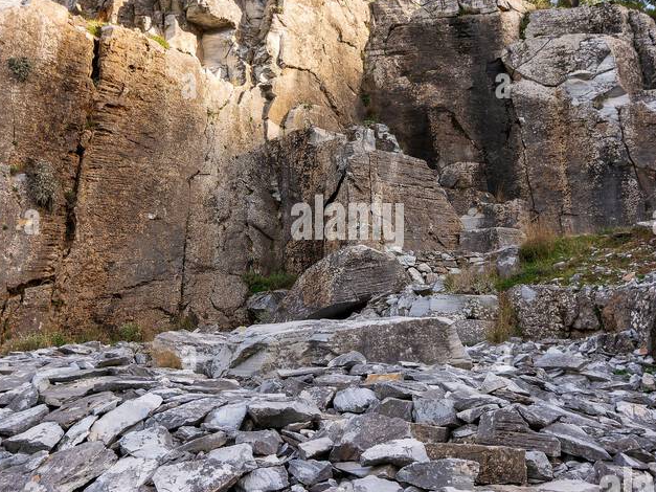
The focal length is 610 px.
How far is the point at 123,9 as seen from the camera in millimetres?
18181

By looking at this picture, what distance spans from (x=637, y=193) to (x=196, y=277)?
1181 cm

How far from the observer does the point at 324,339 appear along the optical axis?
21.2 ft

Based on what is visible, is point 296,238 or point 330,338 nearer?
point 330,338

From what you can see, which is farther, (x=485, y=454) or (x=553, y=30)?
(x=553, y=30)

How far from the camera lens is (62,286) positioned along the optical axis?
37.8 feet

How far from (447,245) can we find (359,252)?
3053mm

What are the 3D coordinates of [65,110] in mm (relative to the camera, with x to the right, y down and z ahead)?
(-5103, -2620, 12122)

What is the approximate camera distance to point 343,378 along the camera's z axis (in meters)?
5.38

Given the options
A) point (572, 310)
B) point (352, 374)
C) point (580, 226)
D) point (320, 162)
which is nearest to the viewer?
point (352, 374)

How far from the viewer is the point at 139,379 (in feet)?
17.9

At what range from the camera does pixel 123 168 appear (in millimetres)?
12743

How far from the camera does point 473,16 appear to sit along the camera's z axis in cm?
1970

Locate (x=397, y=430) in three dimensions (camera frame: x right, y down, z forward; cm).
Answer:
(46, 124, 399)

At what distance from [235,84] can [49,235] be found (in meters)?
6.70

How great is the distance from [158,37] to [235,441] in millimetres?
12444

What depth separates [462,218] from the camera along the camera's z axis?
58.1 feet

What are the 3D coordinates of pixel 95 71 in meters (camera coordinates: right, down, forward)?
(-4.71, -3.52, 12.67)

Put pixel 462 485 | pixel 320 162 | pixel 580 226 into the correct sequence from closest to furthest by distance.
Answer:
pixel 462 485 < pixel 320 162 < pixel 580 226

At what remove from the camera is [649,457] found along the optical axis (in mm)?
4275

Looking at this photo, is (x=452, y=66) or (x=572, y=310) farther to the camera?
(x=452, y=66)

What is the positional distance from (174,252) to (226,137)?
3.33 meters

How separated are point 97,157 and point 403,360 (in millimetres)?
8566
